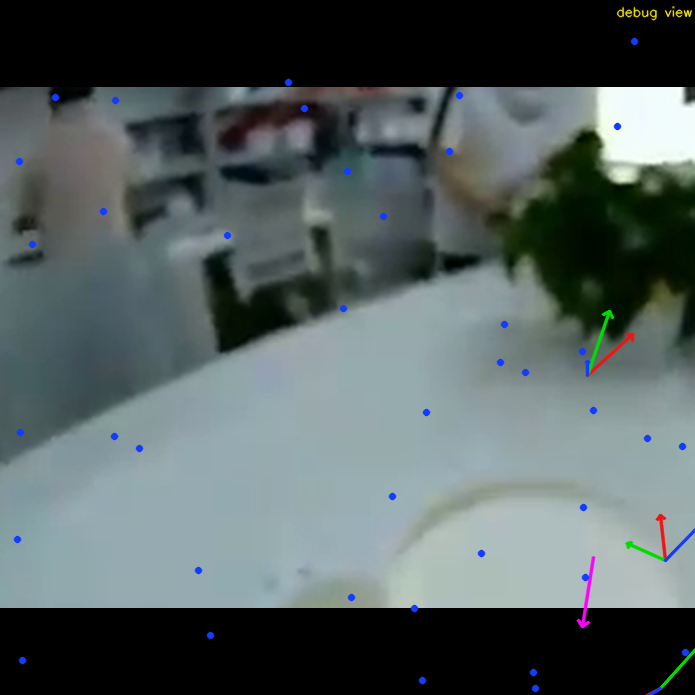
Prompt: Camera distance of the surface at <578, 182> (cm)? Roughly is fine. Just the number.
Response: 65

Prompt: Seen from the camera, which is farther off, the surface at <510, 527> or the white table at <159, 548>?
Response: white table at <159, 548>

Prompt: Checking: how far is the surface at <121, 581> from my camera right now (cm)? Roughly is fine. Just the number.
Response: 48

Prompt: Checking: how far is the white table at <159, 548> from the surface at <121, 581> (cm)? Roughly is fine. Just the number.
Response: 6

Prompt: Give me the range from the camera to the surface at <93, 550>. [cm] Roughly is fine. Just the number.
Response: 53

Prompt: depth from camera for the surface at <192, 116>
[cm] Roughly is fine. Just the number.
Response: 477

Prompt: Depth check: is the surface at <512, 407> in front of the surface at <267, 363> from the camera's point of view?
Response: yes

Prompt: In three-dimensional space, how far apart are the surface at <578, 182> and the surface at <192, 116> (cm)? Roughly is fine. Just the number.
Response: 493

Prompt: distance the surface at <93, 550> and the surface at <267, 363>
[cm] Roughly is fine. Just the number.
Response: 49

